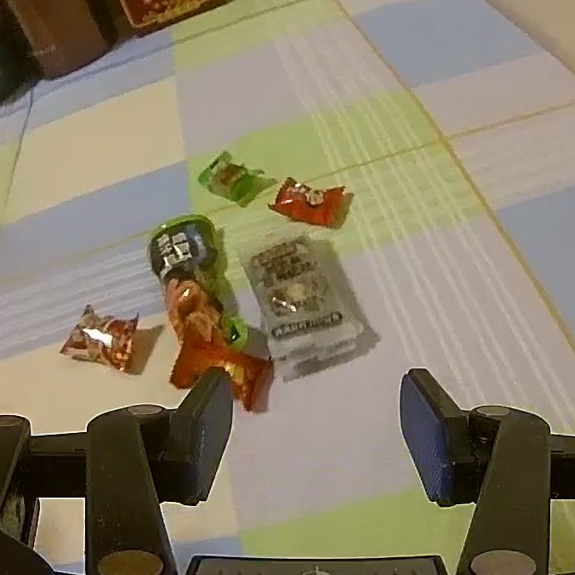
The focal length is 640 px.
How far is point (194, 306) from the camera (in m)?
0.333
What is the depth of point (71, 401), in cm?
33.3
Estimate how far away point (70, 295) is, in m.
0.397
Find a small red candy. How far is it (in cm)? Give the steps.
Location: (305, 204)
Opposite edges: (276, 196), (340, 208)
Apparent size = √((340 - 276)² + (208 - 196)²) = 65 px
Actual size ≈ 4.0 cm
Distance from the camera = focal length × actual size / apparent size = 640 × 4.0 / 65 = 39.4 cm
